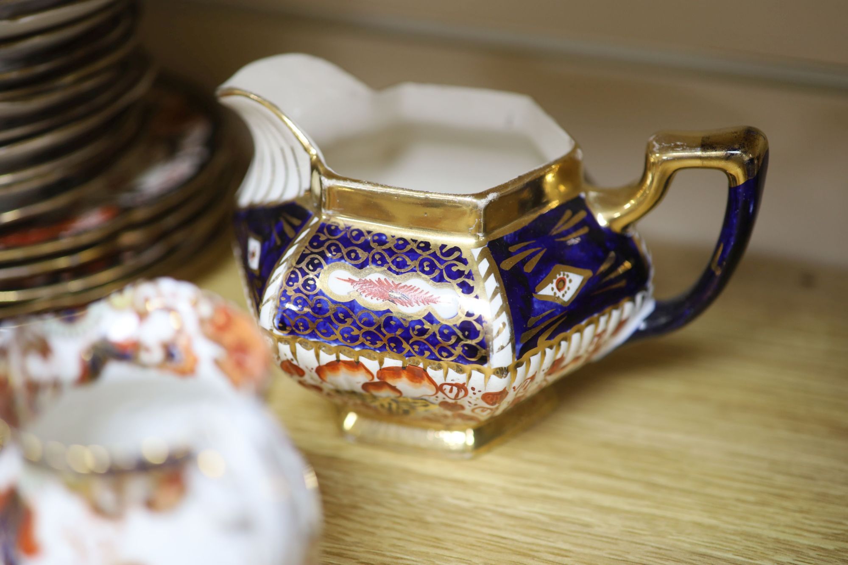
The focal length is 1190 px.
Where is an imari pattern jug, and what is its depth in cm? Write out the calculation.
Pixel: (452, 249)
Opposite edges: (235, 224), (727, 275)
Size in the image = √((727 - 235)² + (275 - 224)²) = 495 px
Real size ≈ 12.1 cm
Distance = focal length × real size / size in the image = 1190 × 12.1 / 495 = 29.1 cm
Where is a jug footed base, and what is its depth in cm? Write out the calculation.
Pixel: (443, 435)
Opposite edges: (345, 437), (555, 404)
Size in the image = √((555 - 345)² + (437 - 404)²) = 213 px
Real size ≈ 5.6 cm
Distance = focal length × real size / size in the image = 1190 × 5.6 / 213 = 31.3 cm
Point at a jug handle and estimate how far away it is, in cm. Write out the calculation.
Pixel: (737, 210)
Opposite edges: (658, 334), (717, 131)
Size in the image = √((717 - 658)² + (334 - 131)²) = 211 px
Real size ≈ 5.2 cm
Distance = focal length × real size / size in the image = 1190 × 5.2 / 211 = 29.3 cm
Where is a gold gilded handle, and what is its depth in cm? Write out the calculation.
Pixel: (674, 159)
Opposite edges: (591, 208), (762, 133)
Size in the image = √((762 - 591)² + (208 - 133)²) = 187 px
Real size ≈ 4.5 cm
Distance = focal length × real size / size in the image = 1190 × 4.5 / 187 = 28.6 cm
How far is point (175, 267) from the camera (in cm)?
35.8
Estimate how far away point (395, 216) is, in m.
0.284
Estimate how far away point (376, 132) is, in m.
0.339
